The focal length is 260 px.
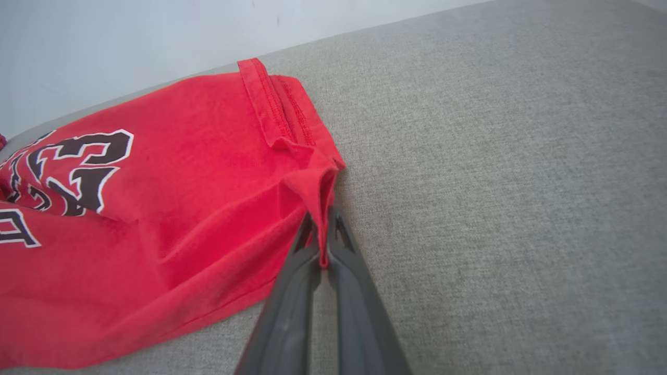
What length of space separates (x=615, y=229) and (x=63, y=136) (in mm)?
336

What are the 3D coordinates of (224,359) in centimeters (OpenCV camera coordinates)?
(-4.5, 7.2, 10.4)

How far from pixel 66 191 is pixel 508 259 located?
0.778 feet

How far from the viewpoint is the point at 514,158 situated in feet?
0.423

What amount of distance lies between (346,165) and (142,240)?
11.6 centimetres

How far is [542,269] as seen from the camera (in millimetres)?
97

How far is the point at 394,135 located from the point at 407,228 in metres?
0.063

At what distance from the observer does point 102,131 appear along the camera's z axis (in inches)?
7.10

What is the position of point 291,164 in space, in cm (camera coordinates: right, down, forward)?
(-2.4, -1.3, 15.0)

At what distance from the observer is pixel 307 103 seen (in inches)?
7.32

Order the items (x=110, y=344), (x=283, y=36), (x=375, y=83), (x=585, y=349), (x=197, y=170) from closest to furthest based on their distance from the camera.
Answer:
(x=585, y=349)
(x=110, y=344)
(x=197, y=170)
(x=375, y=83)
(x=283, y=36)

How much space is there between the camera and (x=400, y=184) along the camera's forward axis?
5.27 inches

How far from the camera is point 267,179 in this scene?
0.483 ft

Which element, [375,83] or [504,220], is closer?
[504,220]

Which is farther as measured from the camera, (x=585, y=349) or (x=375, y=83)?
(x=375, y=83)

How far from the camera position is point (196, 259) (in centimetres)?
12.4

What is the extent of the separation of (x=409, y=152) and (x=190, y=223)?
127 millimetres

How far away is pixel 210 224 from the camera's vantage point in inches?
4.95

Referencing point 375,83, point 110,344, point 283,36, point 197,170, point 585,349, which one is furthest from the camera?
point 283,36

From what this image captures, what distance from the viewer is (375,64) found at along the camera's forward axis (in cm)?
21.6

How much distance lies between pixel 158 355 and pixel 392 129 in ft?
0.550

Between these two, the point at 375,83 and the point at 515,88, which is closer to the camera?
the point at 515,88

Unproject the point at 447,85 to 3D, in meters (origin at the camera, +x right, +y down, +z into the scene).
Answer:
(0.080, -0.071, 0.176)
